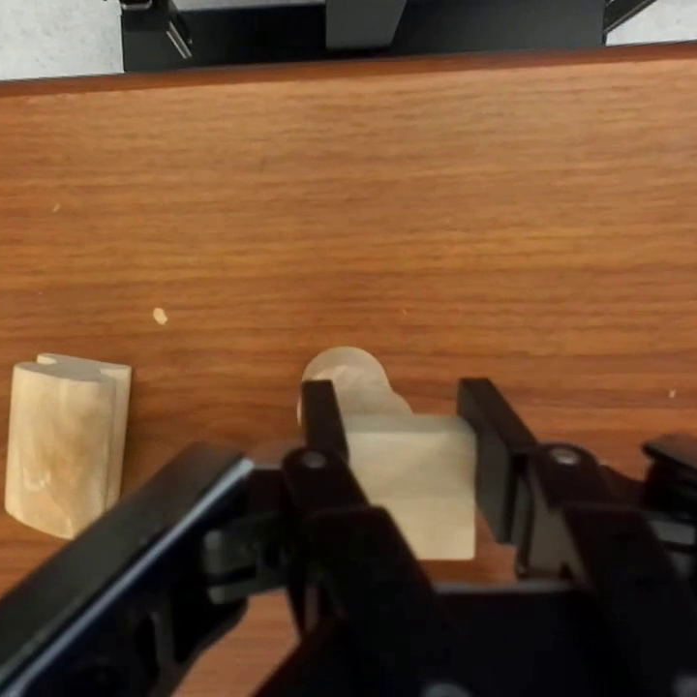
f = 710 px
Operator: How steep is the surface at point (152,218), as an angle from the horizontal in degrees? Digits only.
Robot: 0
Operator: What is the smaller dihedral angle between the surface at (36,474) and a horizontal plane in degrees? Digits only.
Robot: 4
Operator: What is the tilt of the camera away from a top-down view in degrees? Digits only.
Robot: 10
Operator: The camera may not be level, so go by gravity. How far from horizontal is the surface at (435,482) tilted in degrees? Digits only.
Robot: 2
